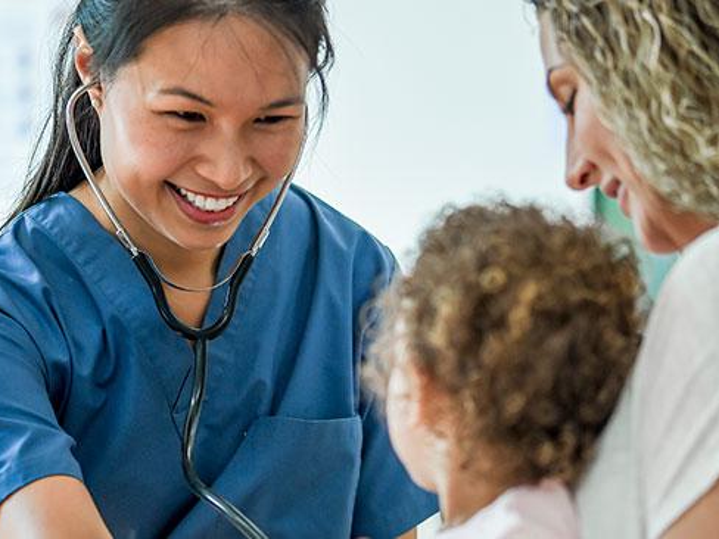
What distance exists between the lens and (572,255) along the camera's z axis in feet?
2.97

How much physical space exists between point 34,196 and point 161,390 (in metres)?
0.26

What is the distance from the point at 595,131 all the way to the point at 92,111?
0.76 m

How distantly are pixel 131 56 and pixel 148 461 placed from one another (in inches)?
15.5

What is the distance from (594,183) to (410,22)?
7.37ft

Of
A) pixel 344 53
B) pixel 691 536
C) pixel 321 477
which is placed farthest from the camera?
pixel 344 53

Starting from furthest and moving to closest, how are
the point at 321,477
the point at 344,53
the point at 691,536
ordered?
the point at 344,53
the point at 321,477
the point at 691,536

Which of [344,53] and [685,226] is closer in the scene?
[685,226]

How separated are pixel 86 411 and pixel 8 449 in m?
0.16

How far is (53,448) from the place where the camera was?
1342mm

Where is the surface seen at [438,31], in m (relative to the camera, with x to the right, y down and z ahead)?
(0.17, -0.51, 3.22)

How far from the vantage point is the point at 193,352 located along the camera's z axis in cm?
156

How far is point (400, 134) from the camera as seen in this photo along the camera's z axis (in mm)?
3245

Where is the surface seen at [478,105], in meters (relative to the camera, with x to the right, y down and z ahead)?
(0.25, -0.35, 3.23)

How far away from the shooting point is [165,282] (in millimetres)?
1550

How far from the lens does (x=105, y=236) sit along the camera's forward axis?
5.08ft

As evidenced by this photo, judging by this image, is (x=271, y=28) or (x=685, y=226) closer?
(x=685, y=226)

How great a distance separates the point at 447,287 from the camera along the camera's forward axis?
91 cm

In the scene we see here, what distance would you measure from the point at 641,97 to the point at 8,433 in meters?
0.69

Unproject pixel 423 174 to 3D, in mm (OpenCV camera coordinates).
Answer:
(137, -203, 3249)

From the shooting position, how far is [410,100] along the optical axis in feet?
10.6

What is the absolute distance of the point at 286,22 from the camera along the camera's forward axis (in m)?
1.46

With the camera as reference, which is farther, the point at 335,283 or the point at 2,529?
the point at 335,283
